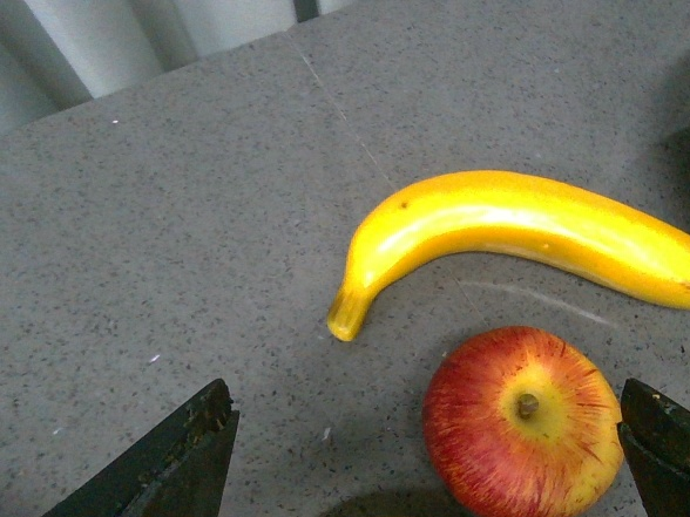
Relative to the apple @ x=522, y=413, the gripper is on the left.
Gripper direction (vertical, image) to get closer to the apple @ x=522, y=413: down.
